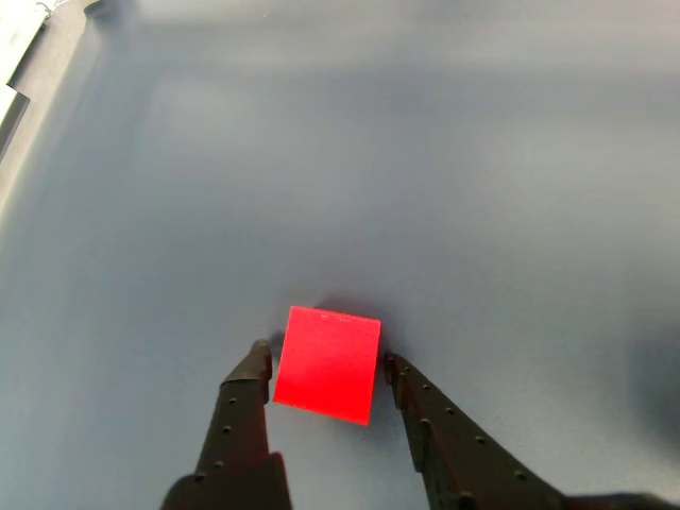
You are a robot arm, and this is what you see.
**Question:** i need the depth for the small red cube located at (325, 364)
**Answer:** About 10.7 cm.

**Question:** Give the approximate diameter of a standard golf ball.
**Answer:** About 43 millimetres

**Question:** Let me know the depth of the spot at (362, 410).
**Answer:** About 10.3 cm.

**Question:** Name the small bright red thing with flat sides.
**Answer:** It looks like a red cube.

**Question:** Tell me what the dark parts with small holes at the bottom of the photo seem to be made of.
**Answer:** They seem to be made of hard black plastic.

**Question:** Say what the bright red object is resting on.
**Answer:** It is resting on a smooth grey surface.

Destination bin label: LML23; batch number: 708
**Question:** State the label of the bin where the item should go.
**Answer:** The item should go in the bin labelled LML23.

